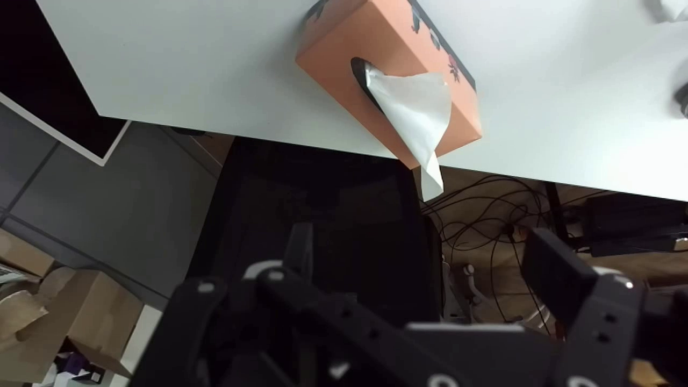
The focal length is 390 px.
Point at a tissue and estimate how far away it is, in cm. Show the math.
Pixel: (411, 97)
Opposite edges: (397, 132), (451, 105)
Span in pixels = √((451 − 397)² + (132 − 105)²) = 60 px
Actual span ≈ 6.3 cm
Distance = focal length × actual span / span in pixels = 390 × 6.3 / 60 = 41.0 cm
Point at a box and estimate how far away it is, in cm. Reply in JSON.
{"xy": [380, 31], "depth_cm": 41.0}
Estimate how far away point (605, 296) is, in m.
0.105
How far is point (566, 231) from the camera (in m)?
1.627
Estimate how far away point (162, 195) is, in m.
1.584
